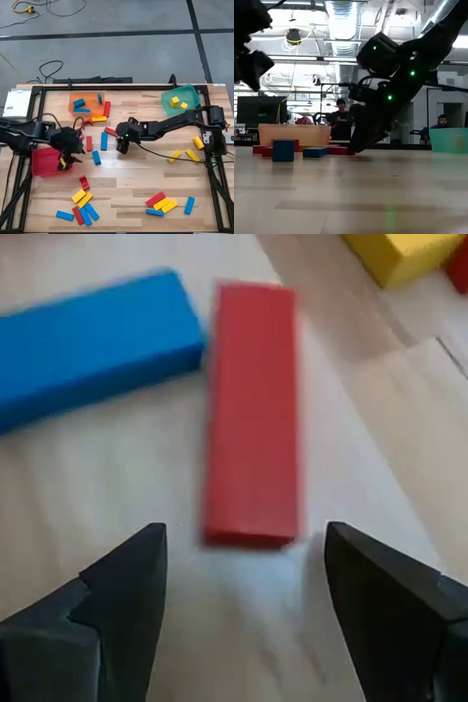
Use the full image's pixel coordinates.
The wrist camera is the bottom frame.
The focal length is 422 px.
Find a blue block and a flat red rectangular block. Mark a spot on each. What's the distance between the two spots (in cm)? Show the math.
Blue block: pixel (36, 357), depth ≈ 11.7 cm
Flat red rectangular block: pixel (251, 412), depth ≈ 11.3 cm
Offset in the image plane ≈ 6.2 cm
Depth offset = 11.7 − 11.3 = 0.4 cm
Total distance = √(offset in the image plane² + depth offset²) = √(6.2² + 0.4²) = 6.2 cm
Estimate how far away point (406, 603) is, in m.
0.07
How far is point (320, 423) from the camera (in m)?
0.13
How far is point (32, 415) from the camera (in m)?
0.12
